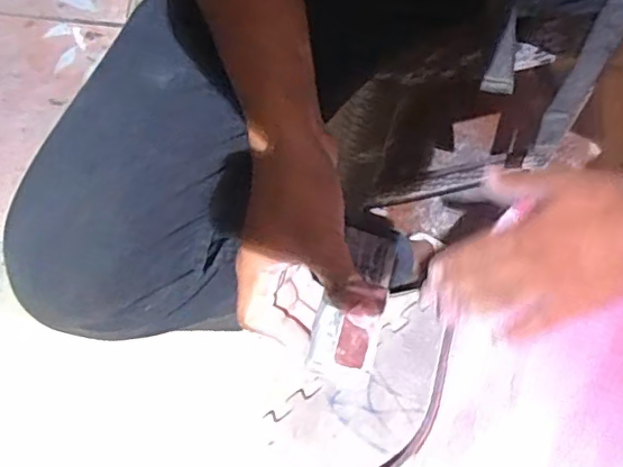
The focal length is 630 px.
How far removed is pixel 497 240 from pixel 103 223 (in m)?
0.29

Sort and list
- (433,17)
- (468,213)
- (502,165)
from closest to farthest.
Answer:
(433,17) < (502,165) < (468,213)

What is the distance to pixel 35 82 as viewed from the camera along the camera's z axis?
40.88 inches

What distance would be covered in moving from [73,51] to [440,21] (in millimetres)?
786

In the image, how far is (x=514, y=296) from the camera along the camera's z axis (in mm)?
481

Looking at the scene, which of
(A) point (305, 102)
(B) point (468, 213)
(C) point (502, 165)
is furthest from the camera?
(B) point (468, 213)

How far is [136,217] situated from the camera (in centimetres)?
39.3

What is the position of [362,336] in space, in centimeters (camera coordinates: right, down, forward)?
(3.1, 6.3, 38.7)

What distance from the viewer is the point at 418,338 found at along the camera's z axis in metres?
0.52

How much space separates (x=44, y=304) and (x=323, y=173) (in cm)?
19.5

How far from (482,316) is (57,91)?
83.2 centimetres

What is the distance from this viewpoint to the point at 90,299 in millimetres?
391

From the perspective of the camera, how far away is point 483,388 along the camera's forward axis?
47.9 centimetres

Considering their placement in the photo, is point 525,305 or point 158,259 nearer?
point 158,259

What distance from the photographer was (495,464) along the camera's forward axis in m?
0.46

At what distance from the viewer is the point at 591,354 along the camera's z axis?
0.48m

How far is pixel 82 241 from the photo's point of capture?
1.261 ft

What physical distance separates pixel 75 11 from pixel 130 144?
80.0cm

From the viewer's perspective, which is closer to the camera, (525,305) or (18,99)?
(525,305)

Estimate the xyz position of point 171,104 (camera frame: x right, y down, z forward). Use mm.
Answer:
(-90, -82, 402)

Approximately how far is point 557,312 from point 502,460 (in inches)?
4.53

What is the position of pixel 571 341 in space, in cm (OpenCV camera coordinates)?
(19.4, 8.1, 48.0)
